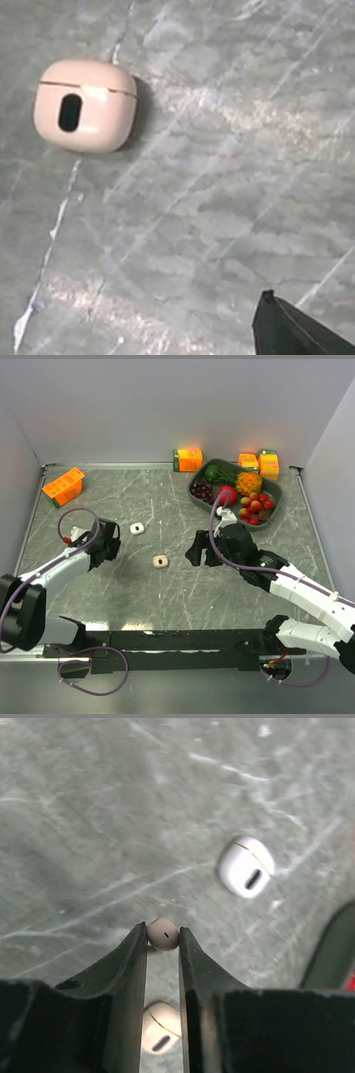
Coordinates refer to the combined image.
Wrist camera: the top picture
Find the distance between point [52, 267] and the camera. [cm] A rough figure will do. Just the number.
34
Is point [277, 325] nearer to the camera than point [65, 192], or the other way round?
point [277, 325]
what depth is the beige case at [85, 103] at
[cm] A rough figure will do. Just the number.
32
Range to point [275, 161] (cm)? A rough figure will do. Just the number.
31
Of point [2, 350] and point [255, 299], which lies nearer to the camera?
point [255, 299]
